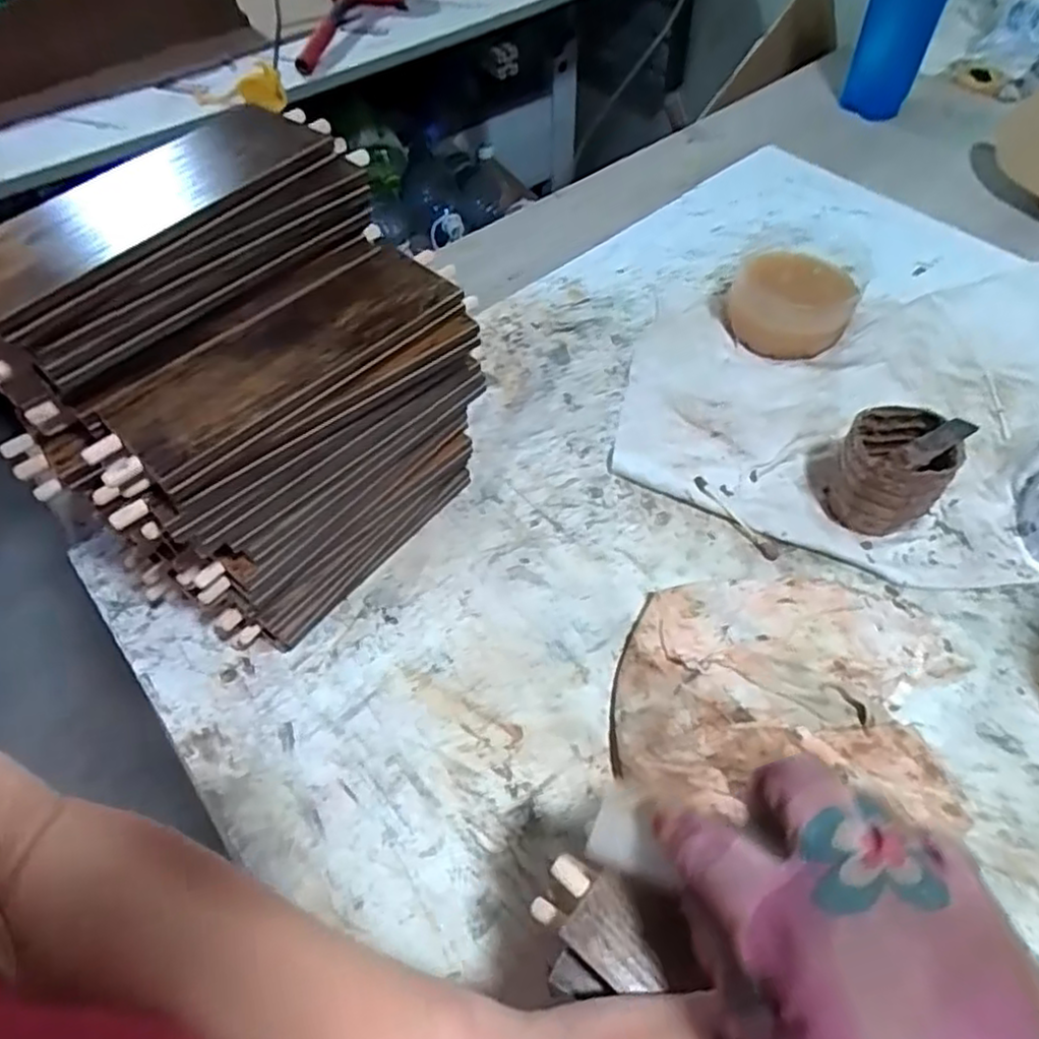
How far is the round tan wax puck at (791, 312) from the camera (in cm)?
58.7
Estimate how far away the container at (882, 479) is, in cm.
48.2
